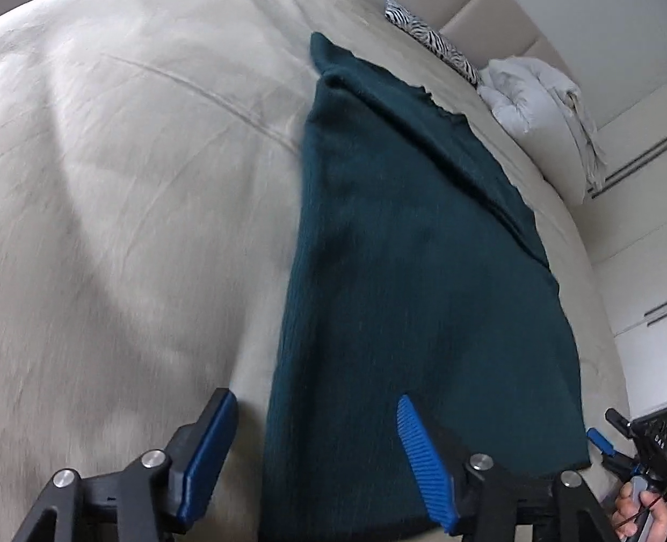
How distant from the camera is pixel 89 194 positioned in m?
0.11

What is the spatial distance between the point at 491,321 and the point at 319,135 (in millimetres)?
195

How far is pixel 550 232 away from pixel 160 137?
80.9 centimetres

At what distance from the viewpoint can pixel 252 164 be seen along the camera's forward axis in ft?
0.56

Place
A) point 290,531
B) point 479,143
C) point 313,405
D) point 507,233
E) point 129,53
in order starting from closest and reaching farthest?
point 290,531 → point 313,405 → point 129,53 → point 507,233 → point 479,143

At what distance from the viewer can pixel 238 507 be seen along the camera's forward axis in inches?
3.51

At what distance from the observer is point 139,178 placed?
0.13 meters

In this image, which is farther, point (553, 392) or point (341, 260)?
point (553, 392)

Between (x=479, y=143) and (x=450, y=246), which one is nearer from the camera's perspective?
(x=450, y=246)

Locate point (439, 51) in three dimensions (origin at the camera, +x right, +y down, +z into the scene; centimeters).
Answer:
(49.0, -101.1, 120.3)

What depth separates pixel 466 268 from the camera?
0.26 m

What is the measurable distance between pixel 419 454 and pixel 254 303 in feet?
0.29

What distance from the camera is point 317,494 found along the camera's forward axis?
0.10 m

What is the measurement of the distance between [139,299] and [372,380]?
0.11m

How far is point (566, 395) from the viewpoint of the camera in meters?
0.28

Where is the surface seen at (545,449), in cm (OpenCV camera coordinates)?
(19.3, 15.0, 21.5)

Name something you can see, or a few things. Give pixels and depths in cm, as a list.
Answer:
- dark teal knitted garment [412,261]: 20.9 cm
- beige bed sheet [74,207]: 10.4 cm
- zebra-print pillow [428,41]: 117.3 cm
- white duvet [541,94]: 99.8 cm

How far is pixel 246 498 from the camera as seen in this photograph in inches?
3.64
